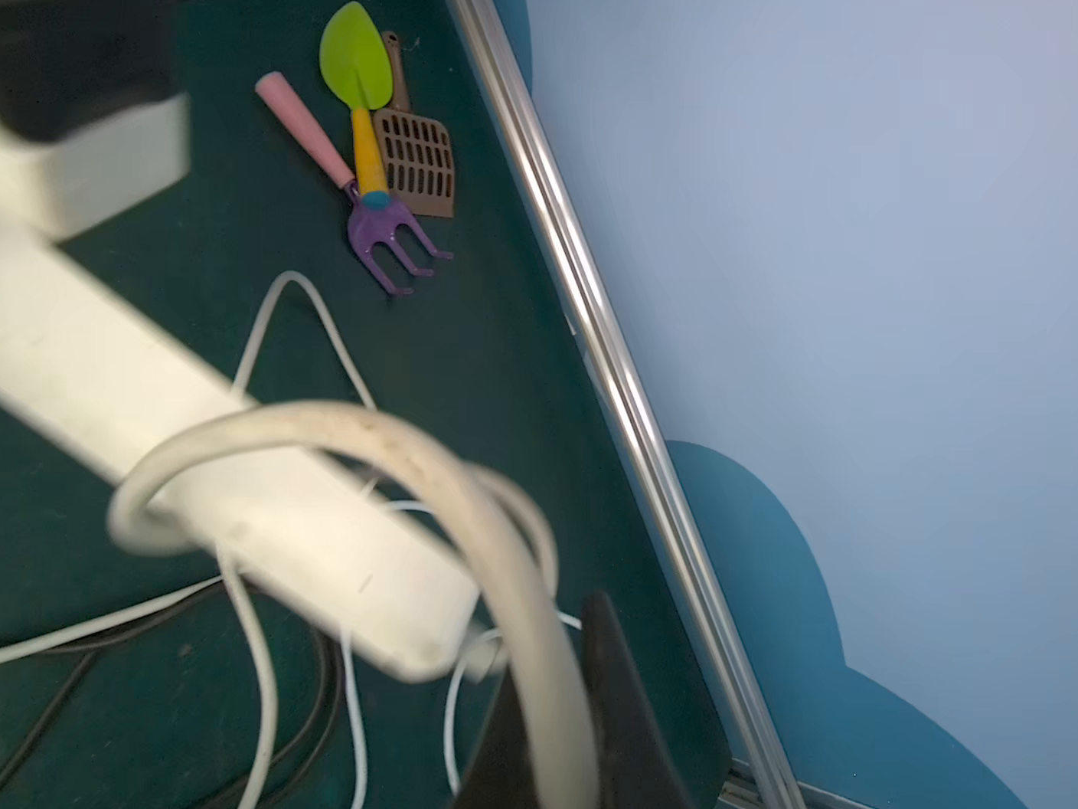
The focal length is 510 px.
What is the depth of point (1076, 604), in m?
0.38
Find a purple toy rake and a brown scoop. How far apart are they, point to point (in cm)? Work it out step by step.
Purple toy rake: at (390, 234), depth ≈ 49.9 cm
Brown scoop: at (417, 162), depth ≈ 52.6 cm
Offset in the image plane ≈ 7.6 cm
Depth offset = 52.6 − 49.9 = 2.7 cm
Total distance = √(offset in the image plane² + depth offset²) = √(7.6² + 2.7²) = 8.1 cm
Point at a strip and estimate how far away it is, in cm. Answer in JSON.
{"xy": [139, 401], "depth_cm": 15.5}
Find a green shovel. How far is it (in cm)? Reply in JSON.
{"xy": [356, 66], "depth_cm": 51.8}
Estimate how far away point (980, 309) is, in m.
0.37
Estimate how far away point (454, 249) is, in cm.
55.4
